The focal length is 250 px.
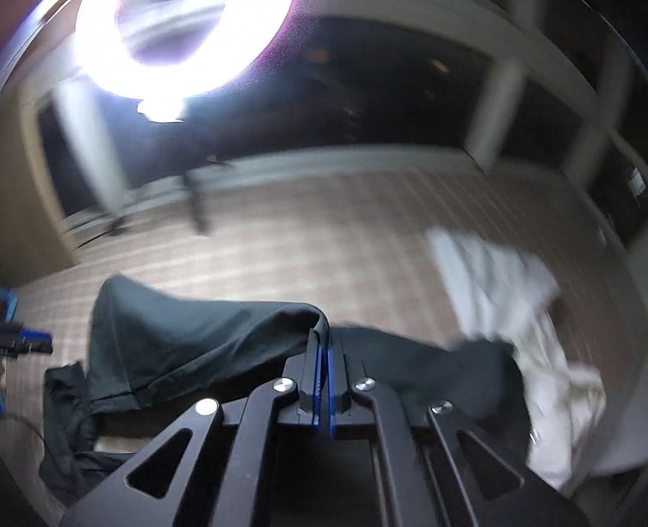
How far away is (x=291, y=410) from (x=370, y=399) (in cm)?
2.5

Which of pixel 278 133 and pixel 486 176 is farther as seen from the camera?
pixel 486 176

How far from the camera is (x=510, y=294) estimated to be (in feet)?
0.975

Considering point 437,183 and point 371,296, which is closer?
point 371,296

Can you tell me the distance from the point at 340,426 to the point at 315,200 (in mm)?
382

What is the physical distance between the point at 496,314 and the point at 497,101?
45.0 centimetres

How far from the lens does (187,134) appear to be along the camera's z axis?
0.333 m

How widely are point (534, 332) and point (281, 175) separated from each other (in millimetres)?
488

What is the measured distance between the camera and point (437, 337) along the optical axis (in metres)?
0.281

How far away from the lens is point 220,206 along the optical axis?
15.48 inches

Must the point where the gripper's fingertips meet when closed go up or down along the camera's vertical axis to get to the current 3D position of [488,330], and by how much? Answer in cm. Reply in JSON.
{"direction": "down", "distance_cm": 4.3}

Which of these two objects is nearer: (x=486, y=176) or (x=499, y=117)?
(x=499, y=117)

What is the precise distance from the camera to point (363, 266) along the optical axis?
338 millimetres

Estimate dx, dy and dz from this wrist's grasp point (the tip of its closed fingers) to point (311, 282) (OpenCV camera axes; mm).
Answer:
(-17, -22, 190)

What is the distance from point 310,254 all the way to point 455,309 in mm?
215

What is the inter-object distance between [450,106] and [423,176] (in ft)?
0.553

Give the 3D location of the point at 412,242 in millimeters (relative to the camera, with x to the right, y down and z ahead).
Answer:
(137, -43, 368)

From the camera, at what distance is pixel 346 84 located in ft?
1.055

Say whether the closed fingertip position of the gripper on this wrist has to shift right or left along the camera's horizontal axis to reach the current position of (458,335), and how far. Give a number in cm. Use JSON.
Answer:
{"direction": "right", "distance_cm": 17.2}

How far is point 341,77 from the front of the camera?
0.311m

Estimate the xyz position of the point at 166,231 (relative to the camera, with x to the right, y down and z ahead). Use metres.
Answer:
(-0.266, -0.066, 0.359)

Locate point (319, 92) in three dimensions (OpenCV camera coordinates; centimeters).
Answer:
(-0.7, -28.9, 33.0)

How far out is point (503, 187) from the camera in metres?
0.507

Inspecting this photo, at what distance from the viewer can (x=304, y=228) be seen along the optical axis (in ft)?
1.220

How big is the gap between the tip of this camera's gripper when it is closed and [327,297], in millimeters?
178
